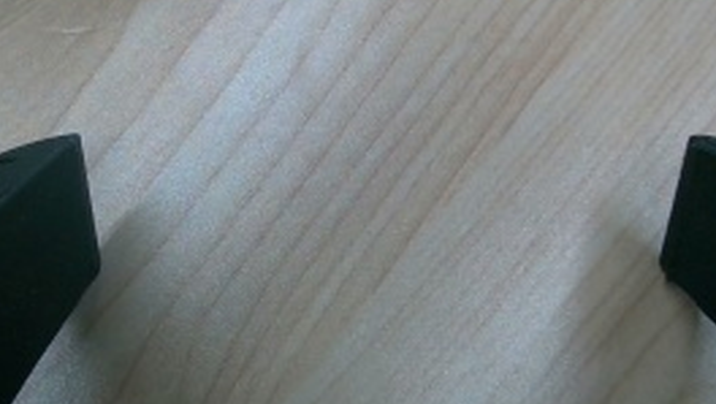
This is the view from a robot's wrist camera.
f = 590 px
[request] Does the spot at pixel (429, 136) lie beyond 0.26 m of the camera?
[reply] no
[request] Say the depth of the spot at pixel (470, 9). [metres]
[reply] around 0.129 m
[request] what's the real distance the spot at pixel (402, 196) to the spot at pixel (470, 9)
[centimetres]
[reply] around 4.8 cm
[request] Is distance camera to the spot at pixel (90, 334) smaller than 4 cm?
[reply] no
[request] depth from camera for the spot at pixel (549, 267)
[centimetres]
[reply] around 11.0 cm
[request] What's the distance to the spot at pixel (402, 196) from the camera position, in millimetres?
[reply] around 114 mm
